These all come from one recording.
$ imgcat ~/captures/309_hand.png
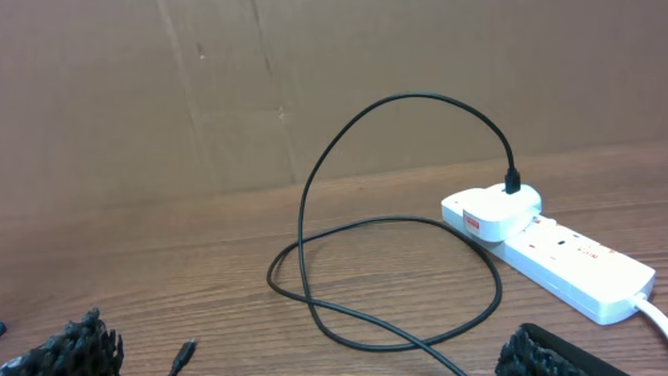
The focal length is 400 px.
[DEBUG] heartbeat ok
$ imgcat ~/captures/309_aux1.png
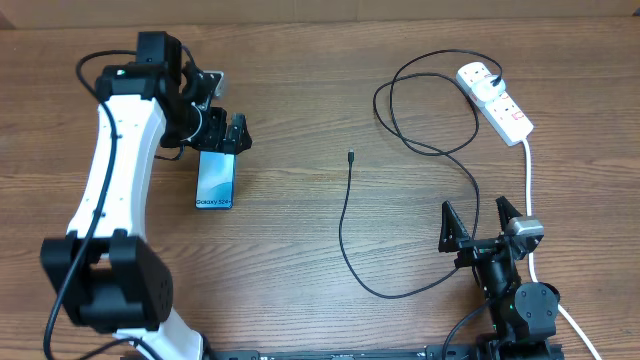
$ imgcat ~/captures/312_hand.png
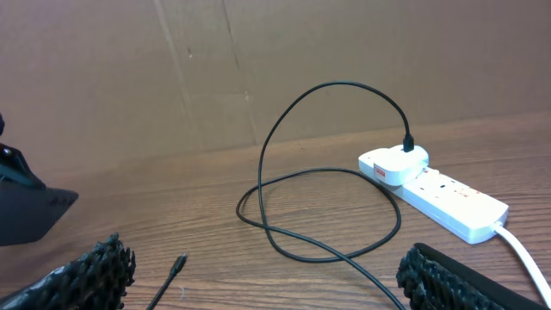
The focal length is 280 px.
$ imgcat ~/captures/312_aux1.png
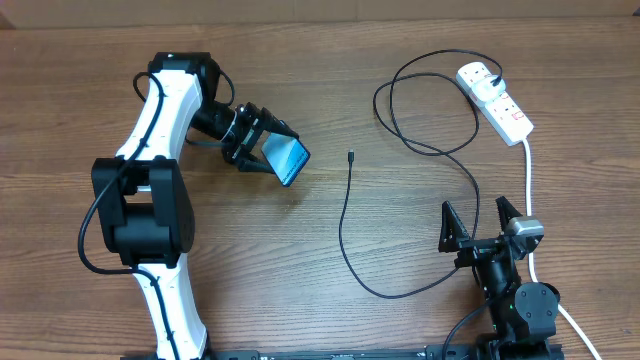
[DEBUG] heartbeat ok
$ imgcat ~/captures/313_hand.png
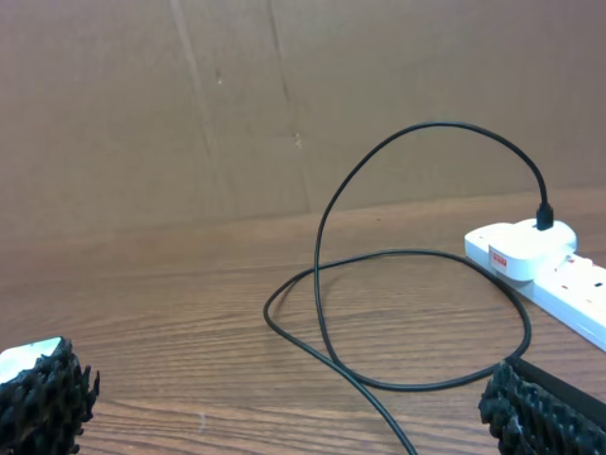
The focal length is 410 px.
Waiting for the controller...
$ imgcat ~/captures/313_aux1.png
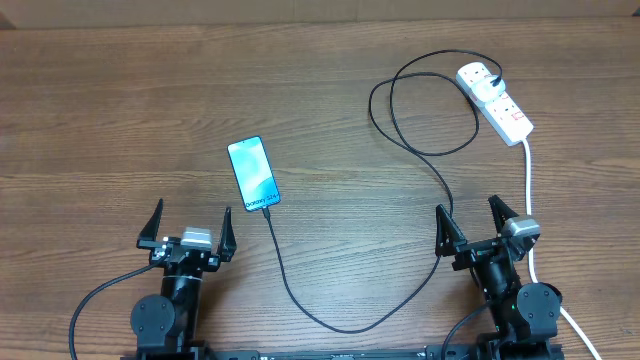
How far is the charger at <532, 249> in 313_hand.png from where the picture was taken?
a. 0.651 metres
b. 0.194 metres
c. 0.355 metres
c
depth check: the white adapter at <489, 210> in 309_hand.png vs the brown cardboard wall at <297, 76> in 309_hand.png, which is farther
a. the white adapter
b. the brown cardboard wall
b
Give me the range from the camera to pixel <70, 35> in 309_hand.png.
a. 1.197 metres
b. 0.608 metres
b
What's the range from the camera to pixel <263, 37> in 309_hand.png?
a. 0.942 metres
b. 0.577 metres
b
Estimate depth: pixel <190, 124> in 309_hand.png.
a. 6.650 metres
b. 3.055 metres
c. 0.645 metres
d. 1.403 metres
c
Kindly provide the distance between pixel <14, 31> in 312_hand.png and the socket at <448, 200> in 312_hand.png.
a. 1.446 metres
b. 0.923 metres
b
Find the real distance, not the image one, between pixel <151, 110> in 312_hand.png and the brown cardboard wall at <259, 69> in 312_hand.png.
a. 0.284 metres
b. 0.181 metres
a
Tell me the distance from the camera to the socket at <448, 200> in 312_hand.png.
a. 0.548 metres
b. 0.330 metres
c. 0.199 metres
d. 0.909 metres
b
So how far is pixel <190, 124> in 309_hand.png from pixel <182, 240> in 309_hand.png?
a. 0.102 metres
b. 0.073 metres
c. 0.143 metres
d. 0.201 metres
d
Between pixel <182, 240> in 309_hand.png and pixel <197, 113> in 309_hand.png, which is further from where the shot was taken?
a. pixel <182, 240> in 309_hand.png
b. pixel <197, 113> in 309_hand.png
b
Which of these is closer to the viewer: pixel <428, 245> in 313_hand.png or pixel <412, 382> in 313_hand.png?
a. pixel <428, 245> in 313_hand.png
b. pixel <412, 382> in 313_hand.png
b
